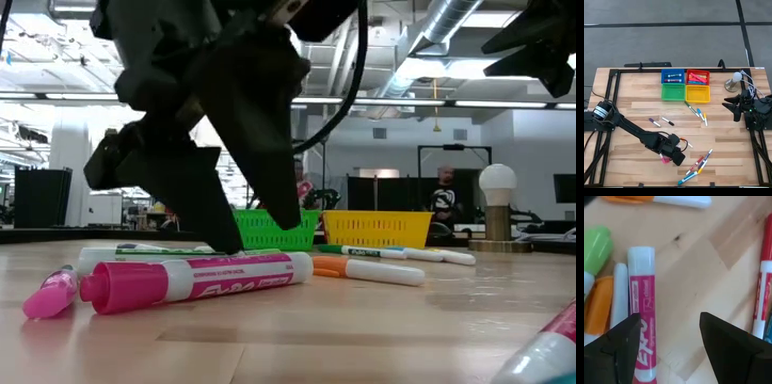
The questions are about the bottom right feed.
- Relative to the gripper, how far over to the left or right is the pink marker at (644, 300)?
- That's 18 millimeters left.
